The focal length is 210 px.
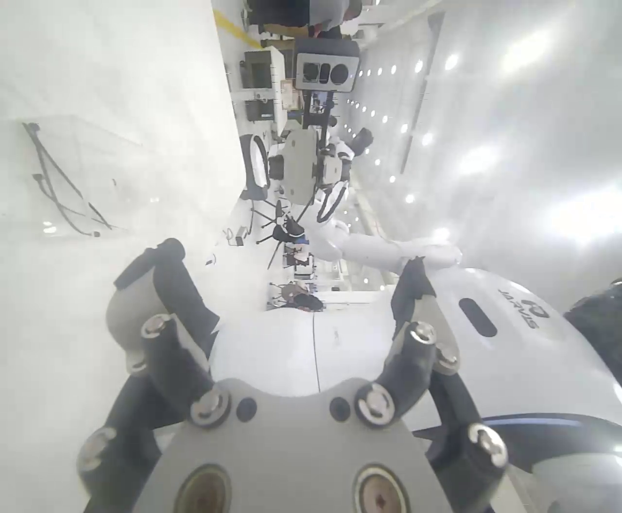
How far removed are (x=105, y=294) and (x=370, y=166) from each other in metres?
6.614

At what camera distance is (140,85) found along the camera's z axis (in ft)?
0.927

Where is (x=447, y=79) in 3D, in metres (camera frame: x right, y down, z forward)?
(2.898, -3.415, 4.230)

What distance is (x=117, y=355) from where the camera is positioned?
0.783ft

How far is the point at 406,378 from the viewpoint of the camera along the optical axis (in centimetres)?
6.5

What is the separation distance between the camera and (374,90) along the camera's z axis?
5570mm

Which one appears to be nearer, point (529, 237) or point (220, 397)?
point (220, 397)

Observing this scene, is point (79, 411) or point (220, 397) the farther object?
point (79, 411)

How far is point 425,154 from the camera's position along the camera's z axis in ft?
15.647

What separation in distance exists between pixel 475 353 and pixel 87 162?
1.744 feet

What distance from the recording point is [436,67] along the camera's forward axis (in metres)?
4.434

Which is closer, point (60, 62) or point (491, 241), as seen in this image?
point (60, 62)

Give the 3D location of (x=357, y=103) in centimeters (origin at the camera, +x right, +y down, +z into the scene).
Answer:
(155.4, -399.6, 574.6)

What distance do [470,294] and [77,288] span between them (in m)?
0.529

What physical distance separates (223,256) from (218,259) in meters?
0.117

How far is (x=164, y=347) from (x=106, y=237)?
0.784 feet

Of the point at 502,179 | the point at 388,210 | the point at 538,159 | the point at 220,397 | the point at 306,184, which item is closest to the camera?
the point at 220,397

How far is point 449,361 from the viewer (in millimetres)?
74

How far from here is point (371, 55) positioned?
537.8 cm

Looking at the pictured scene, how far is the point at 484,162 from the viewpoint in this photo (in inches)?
146.29

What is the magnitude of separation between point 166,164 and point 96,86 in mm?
113

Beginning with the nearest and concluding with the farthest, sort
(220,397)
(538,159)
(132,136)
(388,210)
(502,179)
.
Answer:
(220,397) < (132,136) < (538,159) < (502,179) < (388,210)

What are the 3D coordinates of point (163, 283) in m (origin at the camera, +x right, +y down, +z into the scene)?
(-0.052, 0.011, 0.083)
